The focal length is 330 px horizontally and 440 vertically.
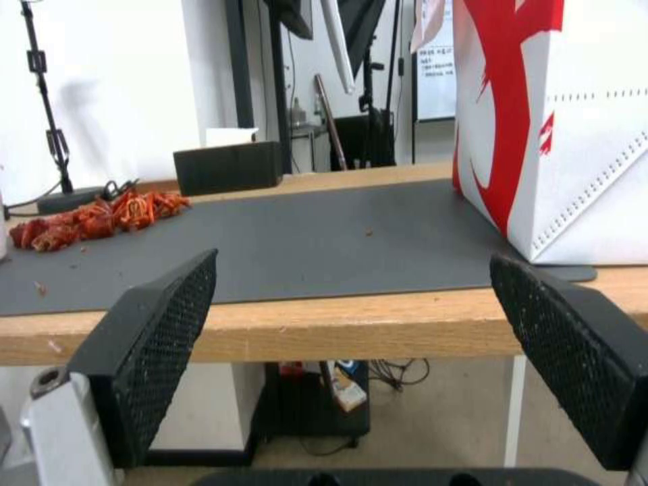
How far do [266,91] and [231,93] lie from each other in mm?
416

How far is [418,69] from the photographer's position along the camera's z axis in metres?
2.40

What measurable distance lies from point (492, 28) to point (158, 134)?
33.22 inches

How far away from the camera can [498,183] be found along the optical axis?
0.974ft

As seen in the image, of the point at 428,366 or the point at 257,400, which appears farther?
the point at 428,366

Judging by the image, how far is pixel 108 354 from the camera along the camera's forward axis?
0.07 m

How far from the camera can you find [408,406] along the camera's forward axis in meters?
1.31

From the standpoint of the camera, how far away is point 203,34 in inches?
35.47

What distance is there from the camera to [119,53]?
2.777ft

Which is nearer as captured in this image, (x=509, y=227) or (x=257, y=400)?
(x=509, y=227)

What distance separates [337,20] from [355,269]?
1144mm

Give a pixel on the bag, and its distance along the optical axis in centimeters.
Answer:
(586, 162), 22.9 centimeters

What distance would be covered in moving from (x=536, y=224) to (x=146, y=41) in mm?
932

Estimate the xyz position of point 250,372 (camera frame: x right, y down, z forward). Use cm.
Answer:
(-27.3, 35.6, 119.6)

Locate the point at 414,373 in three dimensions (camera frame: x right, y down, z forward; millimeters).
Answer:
(400, 438, 1463)

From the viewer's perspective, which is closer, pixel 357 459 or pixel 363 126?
pixel 357 459

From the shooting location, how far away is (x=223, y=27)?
1012 millimetres

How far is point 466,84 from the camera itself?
13.73 inches
